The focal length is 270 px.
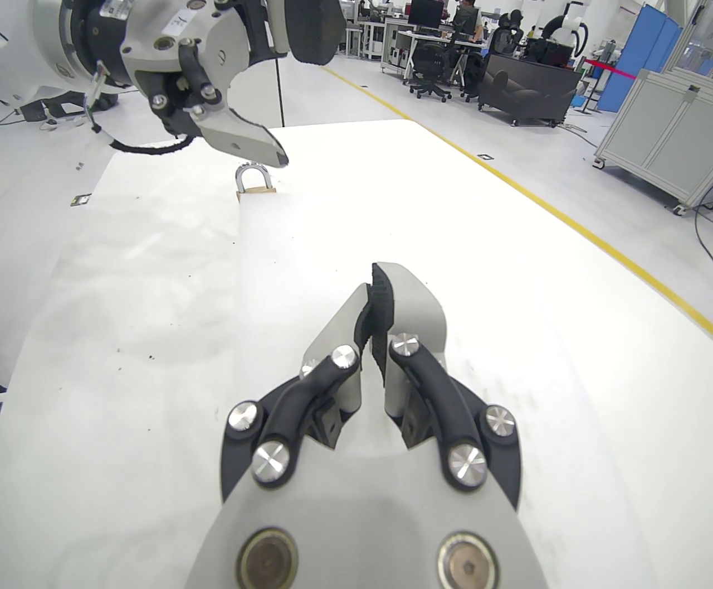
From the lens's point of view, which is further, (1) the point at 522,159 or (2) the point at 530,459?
(1) the point at 522,159

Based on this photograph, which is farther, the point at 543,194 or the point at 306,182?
the point at 543,194

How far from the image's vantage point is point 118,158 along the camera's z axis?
43.8cm

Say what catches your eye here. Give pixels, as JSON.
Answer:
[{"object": "small brass padlock", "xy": [255, 189]}]

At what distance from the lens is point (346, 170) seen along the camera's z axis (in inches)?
17.17

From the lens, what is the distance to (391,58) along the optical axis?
469.0 centimetres

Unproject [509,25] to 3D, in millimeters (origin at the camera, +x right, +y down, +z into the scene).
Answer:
(1956, -3259, 3187)

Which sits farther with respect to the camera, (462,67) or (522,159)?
(462,67)

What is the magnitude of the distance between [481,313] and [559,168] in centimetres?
294.3

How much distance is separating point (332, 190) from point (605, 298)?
350mm

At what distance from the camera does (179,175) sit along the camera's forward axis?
1.326 feet

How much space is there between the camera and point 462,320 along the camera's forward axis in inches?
9.11

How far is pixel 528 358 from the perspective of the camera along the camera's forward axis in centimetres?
20.7

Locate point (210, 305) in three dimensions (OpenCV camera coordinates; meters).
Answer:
(-0.134, 0.024, 0.236)

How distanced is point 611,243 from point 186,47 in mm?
2197

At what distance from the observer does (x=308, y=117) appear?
2.772 m

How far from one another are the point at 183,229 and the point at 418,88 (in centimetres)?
475.0

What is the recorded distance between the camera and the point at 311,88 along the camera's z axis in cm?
369.5
